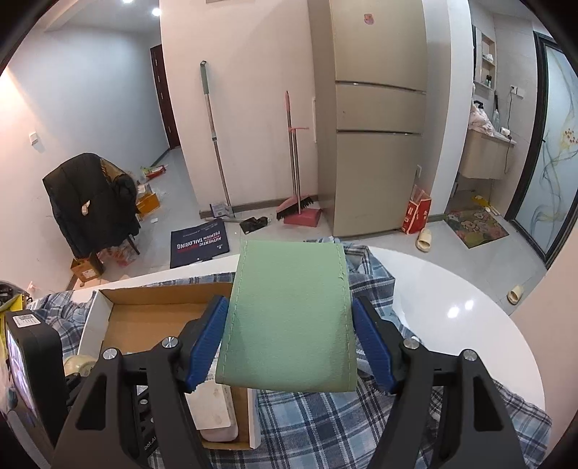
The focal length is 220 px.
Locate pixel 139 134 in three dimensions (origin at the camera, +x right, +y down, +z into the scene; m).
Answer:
(-2.194, -1.585, 2.463)

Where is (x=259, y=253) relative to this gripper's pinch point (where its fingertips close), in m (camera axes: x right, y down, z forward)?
(-0.020, -0.028, 0.011)

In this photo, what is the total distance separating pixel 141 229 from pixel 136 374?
2.062m

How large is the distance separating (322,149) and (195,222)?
3.617ft

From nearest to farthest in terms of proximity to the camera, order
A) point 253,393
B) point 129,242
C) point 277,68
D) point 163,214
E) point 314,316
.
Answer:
point 314,316 < point 253,393 < point 277,68 < point 129,242 < point 163,214

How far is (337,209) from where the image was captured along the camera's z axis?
125.7cm

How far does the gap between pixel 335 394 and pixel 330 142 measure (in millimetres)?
1146

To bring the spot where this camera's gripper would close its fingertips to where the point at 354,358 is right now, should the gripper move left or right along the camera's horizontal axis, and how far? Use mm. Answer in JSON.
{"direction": "right", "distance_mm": 31}

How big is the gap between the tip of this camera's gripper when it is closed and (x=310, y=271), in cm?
2.2

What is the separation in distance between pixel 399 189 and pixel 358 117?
52.8 cm

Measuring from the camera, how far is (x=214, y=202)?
5.370 ft

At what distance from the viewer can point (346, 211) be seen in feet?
4.160

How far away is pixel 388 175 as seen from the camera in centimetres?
112.4

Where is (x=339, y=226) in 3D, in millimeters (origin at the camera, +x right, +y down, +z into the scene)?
(312, -90, 1342)

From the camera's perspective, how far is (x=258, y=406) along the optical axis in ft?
0.578

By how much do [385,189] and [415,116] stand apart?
1.538 ft

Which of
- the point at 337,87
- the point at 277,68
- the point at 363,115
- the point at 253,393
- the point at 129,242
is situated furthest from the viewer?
the point at 129,242

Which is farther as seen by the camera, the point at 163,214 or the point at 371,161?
the point at 163,214

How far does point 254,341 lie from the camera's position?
102 mm

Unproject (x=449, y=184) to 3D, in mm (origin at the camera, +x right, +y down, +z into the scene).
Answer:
(1184, -415, 1278)

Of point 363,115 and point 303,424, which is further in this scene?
point 363,115

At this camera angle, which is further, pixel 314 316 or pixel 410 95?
pixel 410 95

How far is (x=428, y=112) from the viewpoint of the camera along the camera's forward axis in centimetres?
105.7

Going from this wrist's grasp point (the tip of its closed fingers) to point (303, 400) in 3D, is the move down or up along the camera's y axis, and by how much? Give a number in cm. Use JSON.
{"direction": "down", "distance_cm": 12.4}

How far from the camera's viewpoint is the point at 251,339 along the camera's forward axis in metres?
0.103

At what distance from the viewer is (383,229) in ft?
4.591

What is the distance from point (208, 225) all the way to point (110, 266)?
0.926 metres
